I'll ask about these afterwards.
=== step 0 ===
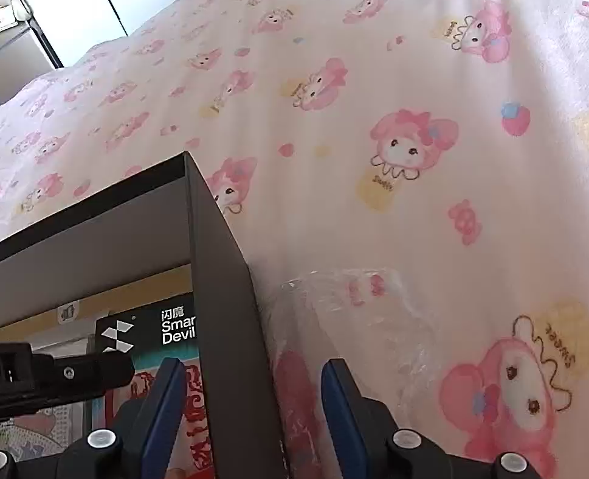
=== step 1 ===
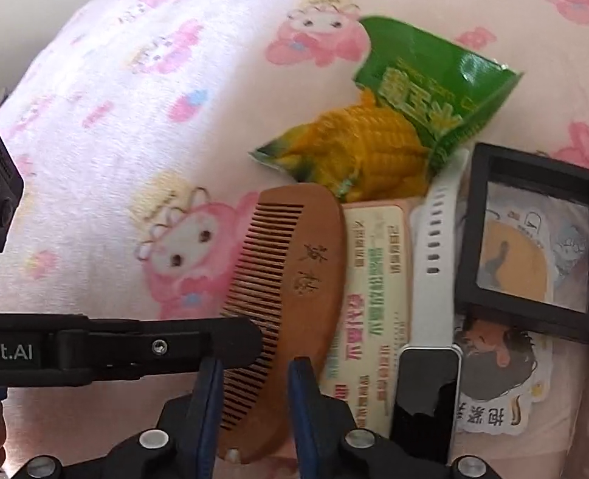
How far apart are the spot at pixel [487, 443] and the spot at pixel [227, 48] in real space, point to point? 29.4cm
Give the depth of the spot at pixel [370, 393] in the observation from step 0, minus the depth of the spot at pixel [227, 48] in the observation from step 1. -7.6cm
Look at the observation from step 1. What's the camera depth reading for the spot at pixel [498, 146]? 13.6cm
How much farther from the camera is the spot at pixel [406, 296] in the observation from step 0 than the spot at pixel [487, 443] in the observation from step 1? 10.0cm
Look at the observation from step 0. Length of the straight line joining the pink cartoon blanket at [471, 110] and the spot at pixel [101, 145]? 49.2cm
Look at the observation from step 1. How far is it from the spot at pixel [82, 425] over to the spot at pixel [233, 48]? 27.1cm
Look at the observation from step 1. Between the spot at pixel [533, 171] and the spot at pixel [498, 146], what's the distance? 1.8cm
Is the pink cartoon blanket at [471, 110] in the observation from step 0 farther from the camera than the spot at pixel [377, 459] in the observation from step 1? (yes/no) yes
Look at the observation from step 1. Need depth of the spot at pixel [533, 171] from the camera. 13.1cm
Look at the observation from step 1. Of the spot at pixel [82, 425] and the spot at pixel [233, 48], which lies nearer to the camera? the spot at pixel [82, 425]
